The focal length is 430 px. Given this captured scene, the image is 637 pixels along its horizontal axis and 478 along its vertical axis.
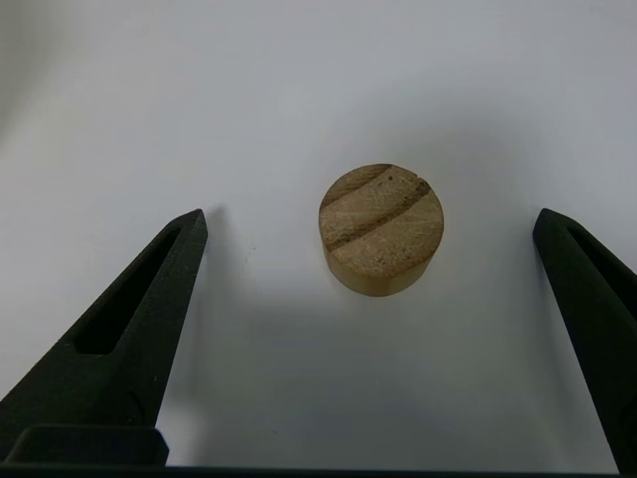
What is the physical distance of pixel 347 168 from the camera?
0.14 meters

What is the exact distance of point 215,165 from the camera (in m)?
0.14

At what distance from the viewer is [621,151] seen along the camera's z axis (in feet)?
0.45

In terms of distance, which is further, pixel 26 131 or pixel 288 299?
pixel 26 131

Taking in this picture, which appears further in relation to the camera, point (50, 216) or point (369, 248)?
point (50, 216)

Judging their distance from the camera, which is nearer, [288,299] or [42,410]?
[42,410]

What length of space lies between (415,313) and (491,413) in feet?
0.11

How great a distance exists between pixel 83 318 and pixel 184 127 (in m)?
0.09

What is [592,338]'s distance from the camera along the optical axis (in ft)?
0.28

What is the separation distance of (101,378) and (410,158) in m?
0.11

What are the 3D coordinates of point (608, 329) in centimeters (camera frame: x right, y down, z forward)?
(5.6, 1.7, 8.0)

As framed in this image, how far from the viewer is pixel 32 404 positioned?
6.4 cm

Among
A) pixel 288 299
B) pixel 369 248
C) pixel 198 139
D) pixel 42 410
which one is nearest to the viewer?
pixel 42 410

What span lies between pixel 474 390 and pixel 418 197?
56mm

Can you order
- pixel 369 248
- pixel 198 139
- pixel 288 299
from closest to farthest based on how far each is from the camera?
pixel 369 248, pixel 288 299, pixel 198 139

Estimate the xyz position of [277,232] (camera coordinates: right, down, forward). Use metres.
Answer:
(-0.013, -0.002, 0.135)

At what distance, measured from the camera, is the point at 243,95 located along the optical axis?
15.3 centimetres

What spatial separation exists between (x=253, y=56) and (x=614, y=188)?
0.13 meters

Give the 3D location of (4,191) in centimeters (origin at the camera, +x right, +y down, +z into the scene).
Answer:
(-10.6, -1.6, 14.8)

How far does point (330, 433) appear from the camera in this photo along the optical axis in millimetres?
116

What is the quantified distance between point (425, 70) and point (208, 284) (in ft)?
0.34

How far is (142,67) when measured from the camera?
160mm

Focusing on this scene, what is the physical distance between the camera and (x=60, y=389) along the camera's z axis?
6.7 centimetres
